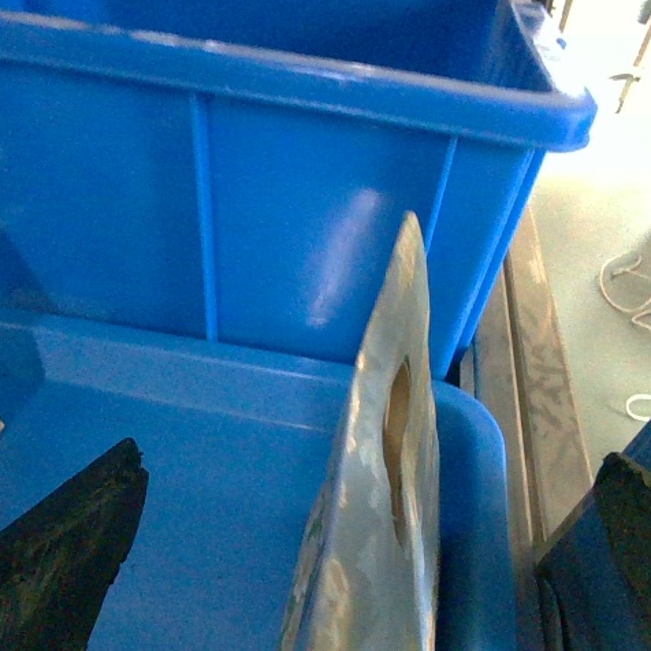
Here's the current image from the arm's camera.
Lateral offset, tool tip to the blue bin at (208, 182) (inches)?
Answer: 2.3 in to the left
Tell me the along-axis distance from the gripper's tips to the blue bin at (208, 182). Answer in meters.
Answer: 0.144 m
